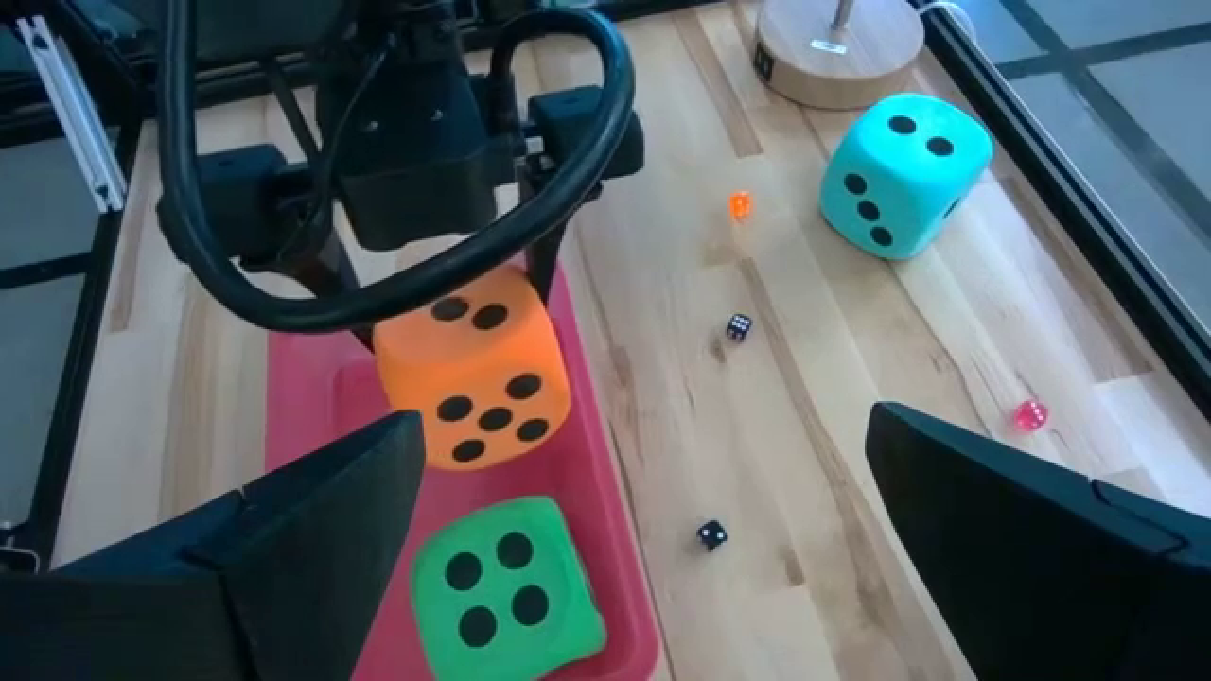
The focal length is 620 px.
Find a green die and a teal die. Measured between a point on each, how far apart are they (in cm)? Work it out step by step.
Green die: at (511, 623), depth ≈ 27.7 cm
Teal die: at (914, 152), depth ≈ 39.3 cm
Difference in the image plane ≈ 34.6 cm
Depth difference = 39.3 - 27.7 = 11.6 cm
Straight-line distance = sqrt(difference in the image plane^2 + depth difference^2) = sqrt(34.6^2 + 11.6^2) = 36.5 cm
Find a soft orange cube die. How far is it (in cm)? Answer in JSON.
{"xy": [468, 356], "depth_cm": 27.0}
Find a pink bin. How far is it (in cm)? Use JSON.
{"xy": [326, 394], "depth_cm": 42.1}
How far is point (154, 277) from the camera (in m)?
0.488
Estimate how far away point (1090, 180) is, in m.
0.456
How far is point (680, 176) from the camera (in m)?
0.501
